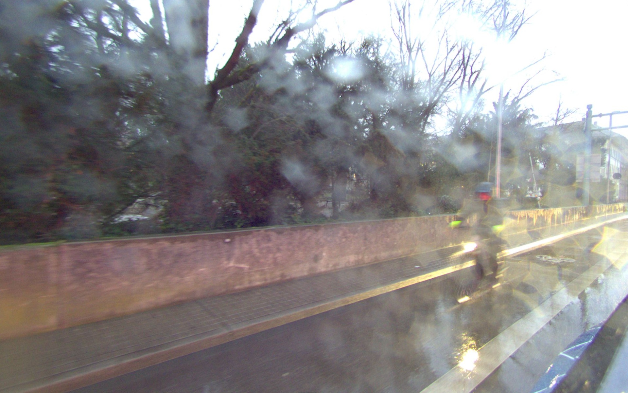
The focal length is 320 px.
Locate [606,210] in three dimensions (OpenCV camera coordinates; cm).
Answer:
(2191, 127, 2394)

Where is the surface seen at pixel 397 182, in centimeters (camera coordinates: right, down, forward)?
(247, -27, 912)

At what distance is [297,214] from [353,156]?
2.17 m

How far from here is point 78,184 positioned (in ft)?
18.1

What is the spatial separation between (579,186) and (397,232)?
28650 millimetres

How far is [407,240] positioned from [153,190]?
205 inches

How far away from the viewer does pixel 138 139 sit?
232 inches

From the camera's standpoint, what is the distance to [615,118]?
21.7 m

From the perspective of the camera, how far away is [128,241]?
206 inches

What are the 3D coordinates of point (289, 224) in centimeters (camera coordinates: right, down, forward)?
(-42, 63, 667)

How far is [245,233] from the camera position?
636 centimetres

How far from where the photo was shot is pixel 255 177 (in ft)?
23.2

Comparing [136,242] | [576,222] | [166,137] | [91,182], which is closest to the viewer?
[136,242]

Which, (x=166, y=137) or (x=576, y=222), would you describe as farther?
(x=576, y=222)

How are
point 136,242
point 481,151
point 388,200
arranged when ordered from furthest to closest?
point 481,151, point 388,200, point 136,242

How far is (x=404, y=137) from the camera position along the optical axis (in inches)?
381

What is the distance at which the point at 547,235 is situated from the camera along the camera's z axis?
11.1m

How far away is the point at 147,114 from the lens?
19.3 ft

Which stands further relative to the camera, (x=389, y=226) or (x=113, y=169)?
(x=389, y=226)

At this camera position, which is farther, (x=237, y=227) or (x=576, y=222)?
(x=576, y=222)

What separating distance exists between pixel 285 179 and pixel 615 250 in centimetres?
944

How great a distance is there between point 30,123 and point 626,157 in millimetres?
107888

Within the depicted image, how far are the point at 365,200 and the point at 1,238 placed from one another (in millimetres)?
7256
